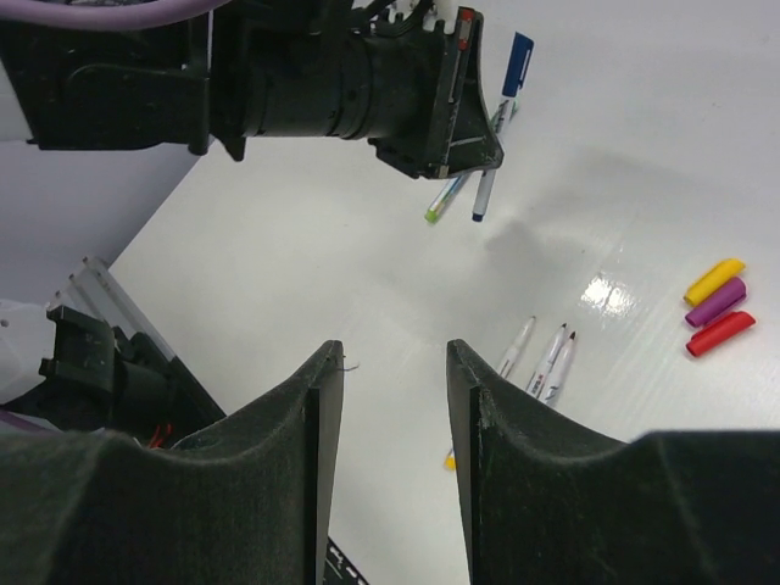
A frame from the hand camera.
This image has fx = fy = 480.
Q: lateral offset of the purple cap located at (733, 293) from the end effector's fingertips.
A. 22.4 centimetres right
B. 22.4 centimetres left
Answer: A
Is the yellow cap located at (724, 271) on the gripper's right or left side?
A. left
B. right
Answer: B
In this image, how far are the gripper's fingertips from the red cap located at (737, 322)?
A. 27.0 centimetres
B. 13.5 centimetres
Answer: A
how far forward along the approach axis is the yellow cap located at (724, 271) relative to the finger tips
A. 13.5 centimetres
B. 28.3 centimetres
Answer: A
